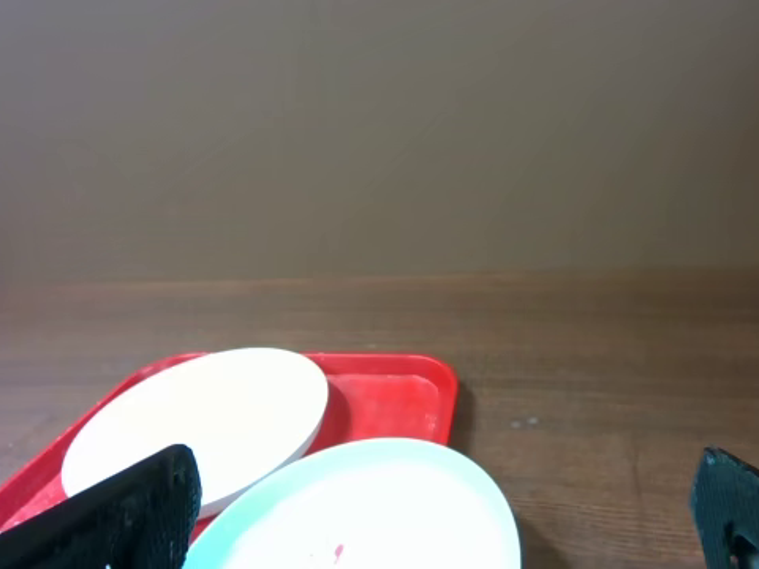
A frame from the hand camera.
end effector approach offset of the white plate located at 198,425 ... 23.7cm
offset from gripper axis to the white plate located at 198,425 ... Left: 19.2cm, down: 19.2cm
